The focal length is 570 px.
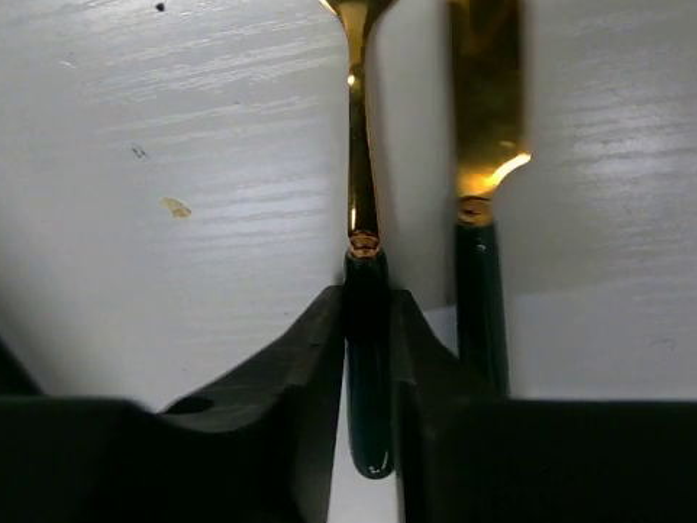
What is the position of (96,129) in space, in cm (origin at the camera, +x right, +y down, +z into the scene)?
(-5.8, -3.1, 13.4)

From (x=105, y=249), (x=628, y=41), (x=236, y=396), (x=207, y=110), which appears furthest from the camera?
(x=105, y=249)

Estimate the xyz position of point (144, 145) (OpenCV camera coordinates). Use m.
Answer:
(-0.047, -0.027, 0.134)

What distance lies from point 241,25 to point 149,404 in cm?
12.5

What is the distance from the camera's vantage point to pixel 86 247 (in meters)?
0.154

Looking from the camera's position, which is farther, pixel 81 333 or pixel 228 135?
pixel 81 333

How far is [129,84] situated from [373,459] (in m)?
0.113

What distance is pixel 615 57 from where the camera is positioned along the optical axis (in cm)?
10.7

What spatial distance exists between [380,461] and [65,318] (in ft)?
0.323

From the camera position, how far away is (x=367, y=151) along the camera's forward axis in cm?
12.3

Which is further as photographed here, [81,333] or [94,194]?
[81,333]

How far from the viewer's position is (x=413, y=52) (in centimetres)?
11.2

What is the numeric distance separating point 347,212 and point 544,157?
4.7cm

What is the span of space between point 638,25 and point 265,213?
0.091 m

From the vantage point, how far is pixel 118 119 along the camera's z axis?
0.131 meters

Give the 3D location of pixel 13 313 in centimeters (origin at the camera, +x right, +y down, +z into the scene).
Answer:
(-9.7, 1.5, 17.2)

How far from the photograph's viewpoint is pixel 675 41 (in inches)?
4.07

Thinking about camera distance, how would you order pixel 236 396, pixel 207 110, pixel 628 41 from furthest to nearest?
pixel 207 110, pixel 628 41, pixel 236 396

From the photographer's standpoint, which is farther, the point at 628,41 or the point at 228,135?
the point at 228,135

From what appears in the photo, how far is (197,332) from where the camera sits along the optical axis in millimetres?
166

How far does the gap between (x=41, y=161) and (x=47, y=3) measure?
0.039 m

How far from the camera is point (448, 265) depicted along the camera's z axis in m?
0.139

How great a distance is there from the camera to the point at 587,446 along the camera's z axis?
3.2 cm
